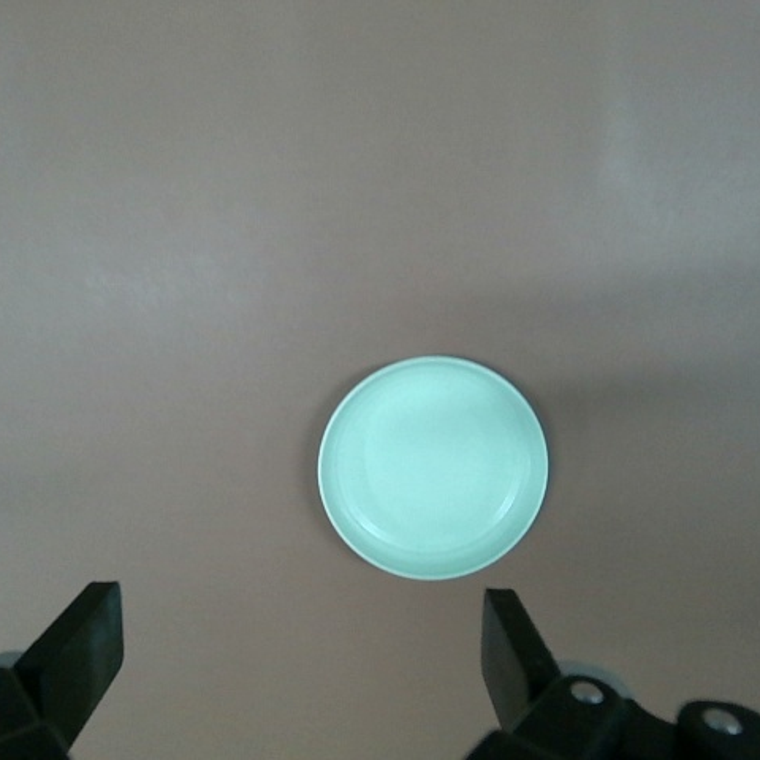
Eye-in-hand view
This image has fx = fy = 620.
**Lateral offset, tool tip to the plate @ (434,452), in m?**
0.093 meters to the right.

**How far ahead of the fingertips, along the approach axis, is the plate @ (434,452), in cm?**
39.0 centimeters from the fingertips.

